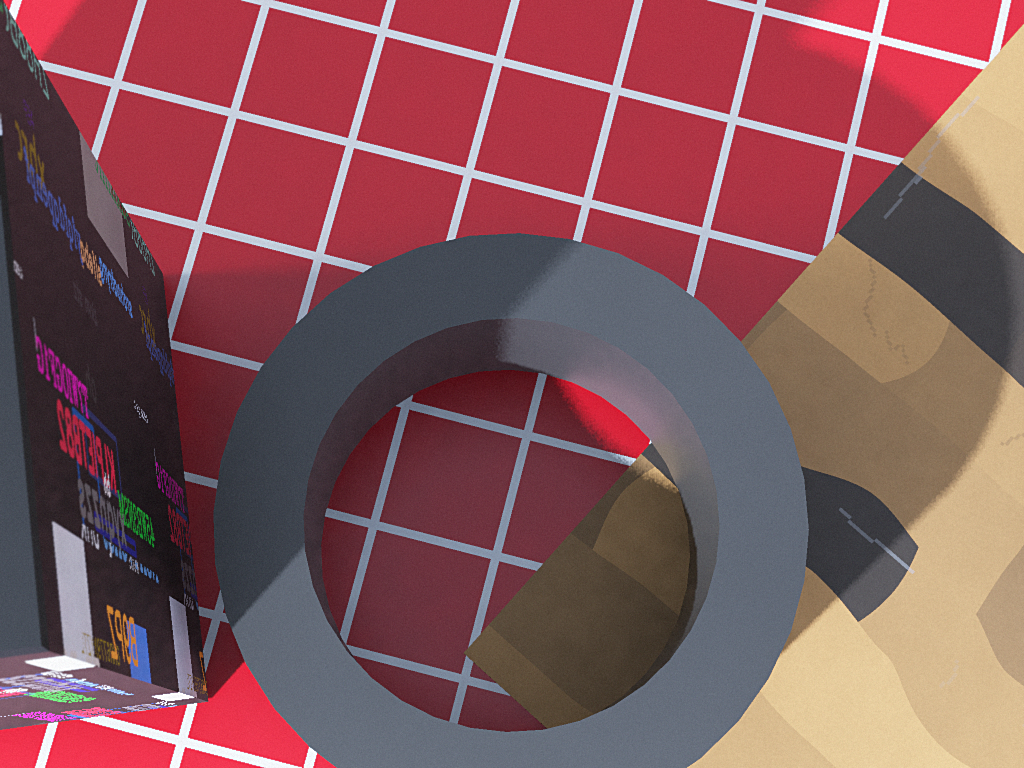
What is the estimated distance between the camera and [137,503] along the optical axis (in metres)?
0.342

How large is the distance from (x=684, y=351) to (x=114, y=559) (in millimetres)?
118

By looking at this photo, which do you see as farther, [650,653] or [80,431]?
[650,653]

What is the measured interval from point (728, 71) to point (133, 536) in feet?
0.582

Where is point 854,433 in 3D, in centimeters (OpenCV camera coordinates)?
(7.2, 1.0, 42.1)

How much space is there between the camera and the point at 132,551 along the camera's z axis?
32.9cm

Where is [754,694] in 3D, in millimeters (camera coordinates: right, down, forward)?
(44, 56, 362)

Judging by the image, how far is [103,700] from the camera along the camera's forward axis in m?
0.357

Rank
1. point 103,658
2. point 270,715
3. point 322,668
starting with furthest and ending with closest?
point 270,715 → point 322,668 → point 103,658

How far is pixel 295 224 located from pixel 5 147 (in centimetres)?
16.6

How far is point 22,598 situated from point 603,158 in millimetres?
213

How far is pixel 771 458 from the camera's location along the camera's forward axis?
1.216ft

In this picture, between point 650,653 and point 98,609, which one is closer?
point 98,609

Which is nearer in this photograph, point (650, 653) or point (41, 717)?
point (41, 717)

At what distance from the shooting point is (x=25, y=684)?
0.970ft

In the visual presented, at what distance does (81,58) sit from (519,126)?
95 millimetres

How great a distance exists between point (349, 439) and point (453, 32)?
0.313 ft

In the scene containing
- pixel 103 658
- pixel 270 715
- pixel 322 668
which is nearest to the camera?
pixel 103 658

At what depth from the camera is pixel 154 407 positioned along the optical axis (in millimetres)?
381

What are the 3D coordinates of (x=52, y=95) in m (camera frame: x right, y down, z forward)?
(-0.070, -0.044, 0.307)

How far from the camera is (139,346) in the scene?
1.216 feet

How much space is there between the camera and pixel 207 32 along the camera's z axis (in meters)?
0.435

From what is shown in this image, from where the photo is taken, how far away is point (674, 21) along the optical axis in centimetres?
43.8
